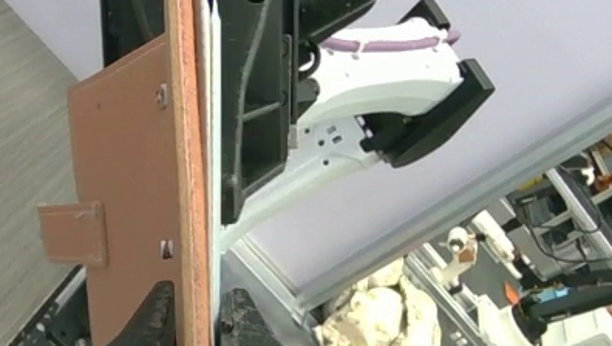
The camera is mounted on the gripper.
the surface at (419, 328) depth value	105.3 centimeters
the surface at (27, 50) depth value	85.7 centimeters
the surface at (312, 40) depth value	33.8 centimeters
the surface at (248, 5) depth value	21.3 centimeters
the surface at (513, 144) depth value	88.9 centimeters
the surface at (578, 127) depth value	85.5 centimeters
